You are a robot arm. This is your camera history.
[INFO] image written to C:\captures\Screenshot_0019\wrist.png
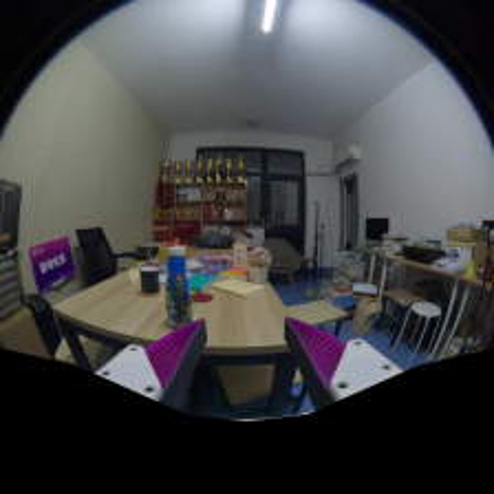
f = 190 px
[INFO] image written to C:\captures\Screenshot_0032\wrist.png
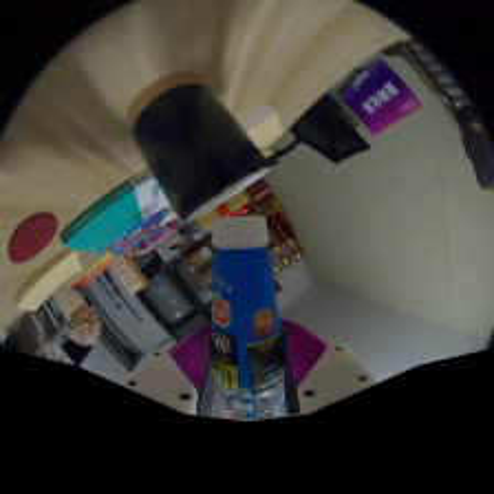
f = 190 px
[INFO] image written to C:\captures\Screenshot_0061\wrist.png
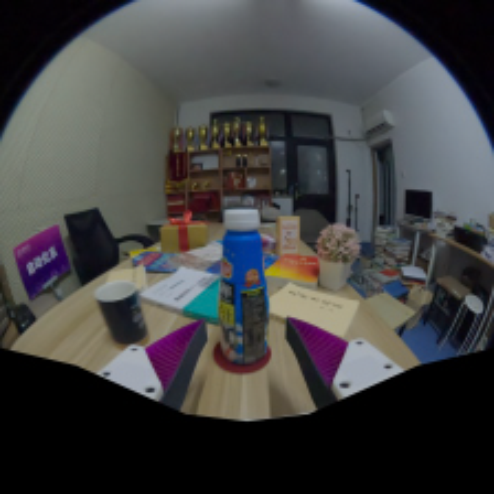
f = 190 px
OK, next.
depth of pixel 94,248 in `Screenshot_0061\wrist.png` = 1.1 metres
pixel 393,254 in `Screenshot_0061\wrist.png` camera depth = 1.7 metres
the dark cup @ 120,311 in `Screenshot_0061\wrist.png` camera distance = 0.2 metres
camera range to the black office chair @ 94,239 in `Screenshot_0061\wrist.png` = 1.2 metres
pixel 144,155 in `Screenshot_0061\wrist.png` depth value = 2.3 metres
